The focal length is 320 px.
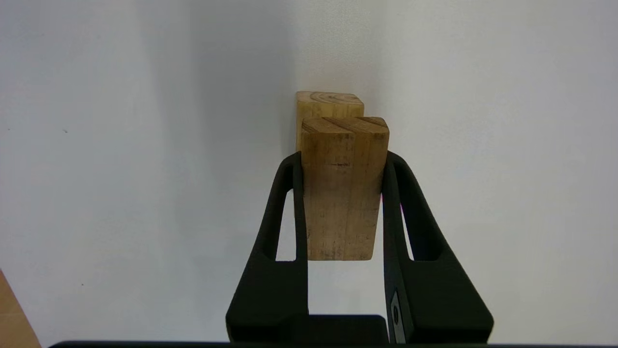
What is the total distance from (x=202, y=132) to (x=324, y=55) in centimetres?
8.3

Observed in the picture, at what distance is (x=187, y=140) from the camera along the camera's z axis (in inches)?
7.38

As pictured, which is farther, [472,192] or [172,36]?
[472,192]

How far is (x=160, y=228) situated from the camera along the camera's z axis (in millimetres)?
206

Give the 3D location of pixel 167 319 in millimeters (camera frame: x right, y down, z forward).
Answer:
(-87, 103, 234)

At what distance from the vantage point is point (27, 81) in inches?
6.22

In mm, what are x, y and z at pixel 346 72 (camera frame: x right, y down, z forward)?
(36, -62, 169)

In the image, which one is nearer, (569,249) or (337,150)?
(337,150)

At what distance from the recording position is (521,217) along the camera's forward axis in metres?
0.217

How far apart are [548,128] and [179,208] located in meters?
0.242

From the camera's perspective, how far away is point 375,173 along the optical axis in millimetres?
137

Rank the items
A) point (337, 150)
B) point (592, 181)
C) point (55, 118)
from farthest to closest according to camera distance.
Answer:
point (592, 181), point (55, 118), point (337, 150)

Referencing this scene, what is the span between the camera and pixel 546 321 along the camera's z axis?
281 mm

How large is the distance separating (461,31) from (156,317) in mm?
273

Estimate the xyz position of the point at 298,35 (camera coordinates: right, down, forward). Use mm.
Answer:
(9, -78, 160)

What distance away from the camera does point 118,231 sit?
0.661 ft

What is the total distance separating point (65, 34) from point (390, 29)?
16.8cm

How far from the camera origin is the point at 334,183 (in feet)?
0.458

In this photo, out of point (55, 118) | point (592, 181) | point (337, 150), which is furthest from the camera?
point (592, 181)

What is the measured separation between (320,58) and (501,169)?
14.0 cm

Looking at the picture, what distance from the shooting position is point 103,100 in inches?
6.69

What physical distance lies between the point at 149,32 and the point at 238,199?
11.0 cm

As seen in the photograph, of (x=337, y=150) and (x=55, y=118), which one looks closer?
(x=337, y=150)
